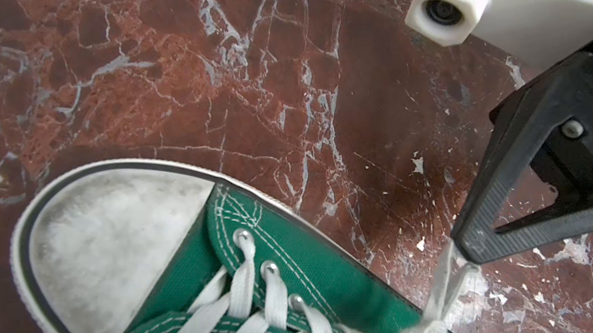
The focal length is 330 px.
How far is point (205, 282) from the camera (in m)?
0.127
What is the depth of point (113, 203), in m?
0.124
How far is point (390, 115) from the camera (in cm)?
22.7
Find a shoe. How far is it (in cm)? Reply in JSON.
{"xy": [184, 289], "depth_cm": 12.3}
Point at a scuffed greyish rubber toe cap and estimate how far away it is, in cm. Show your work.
Pixel: (112, 227)
Opposite edges: (47, 201), (161, 274)
Size in the image = sqrt((161 - 47)**2 + (274 - 201)**2) = 135 px
Physical size ~ 4.7 cm
Distance = focal length * physical size / size in the image = 330 * 4.7 / 135 = 11.5 cm
